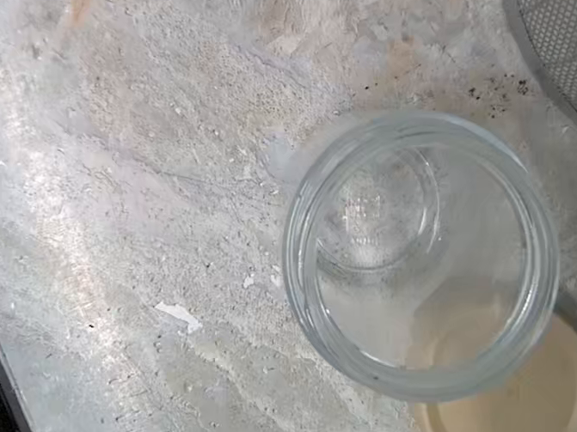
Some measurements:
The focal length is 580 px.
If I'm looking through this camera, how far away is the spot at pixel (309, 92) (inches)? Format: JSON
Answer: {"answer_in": 10.4}
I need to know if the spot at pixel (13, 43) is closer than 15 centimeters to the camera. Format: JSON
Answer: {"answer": false}
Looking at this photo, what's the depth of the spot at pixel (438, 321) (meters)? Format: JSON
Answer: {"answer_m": 0.285}
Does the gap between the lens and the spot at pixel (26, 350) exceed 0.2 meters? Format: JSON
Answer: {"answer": true}
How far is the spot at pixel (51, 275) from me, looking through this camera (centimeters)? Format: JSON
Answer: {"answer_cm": 26.8}
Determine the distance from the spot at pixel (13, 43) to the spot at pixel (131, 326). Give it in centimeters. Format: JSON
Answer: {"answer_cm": 13.2}
